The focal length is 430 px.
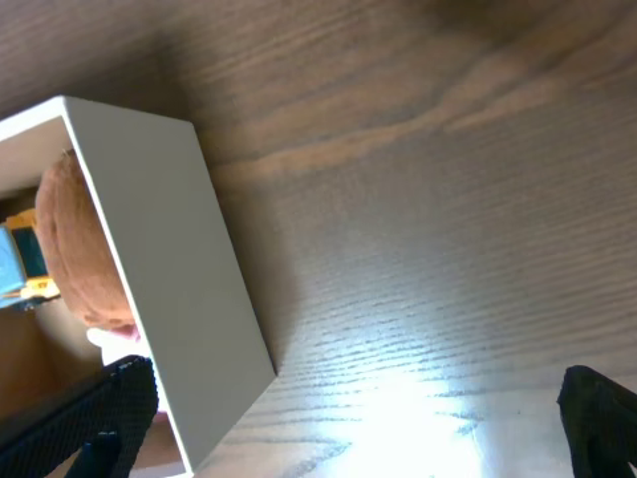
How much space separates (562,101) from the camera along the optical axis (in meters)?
0.230

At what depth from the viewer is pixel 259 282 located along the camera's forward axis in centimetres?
30.0

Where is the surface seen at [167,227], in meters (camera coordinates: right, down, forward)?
(-0.082, -0.006, 0.245)

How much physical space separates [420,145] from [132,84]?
0.667 ft

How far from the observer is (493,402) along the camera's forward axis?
0.264 m

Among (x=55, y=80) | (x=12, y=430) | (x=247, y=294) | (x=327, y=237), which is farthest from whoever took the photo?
(x=55, y=80)

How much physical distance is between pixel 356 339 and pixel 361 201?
9.1 centimetres

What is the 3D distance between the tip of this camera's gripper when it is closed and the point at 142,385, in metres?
0.046

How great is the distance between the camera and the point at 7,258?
273mm

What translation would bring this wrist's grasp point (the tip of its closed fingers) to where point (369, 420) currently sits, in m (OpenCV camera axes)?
(0.027, 0.088, 0.195)

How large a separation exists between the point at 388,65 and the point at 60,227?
0.669ft

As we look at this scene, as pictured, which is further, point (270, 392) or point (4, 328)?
point (4, 328)

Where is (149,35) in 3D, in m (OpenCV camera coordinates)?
(-0.114, -0.138, 0.299)

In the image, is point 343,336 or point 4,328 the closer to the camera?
point 343,336

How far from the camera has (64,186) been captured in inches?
9.25

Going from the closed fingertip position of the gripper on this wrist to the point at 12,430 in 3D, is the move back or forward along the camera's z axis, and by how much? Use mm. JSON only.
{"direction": "back", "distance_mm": 25}

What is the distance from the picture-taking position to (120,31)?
0.305m

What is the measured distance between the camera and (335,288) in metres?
0.285

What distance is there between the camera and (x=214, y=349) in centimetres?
25.0

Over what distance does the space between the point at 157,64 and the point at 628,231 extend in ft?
1.033

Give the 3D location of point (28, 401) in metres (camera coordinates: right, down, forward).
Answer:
(-0.216, 0.122, 0.339)

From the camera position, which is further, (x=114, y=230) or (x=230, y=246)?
(x=230, y=246)

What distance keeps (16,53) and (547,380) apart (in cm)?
43.1

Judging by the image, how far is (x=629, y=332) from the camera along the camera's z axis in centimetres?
23.5

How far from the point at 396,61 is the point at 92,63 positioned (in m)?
0.215

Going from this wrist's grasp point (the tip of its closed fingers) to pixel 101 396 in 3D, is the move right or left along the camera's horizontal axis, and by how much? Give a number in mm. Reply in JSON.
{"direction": "left", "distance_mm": 48}

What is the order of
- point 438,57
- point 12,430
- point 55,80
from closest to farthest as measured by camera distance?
1. point 12,430
2. point 438,57
3. point 55,80
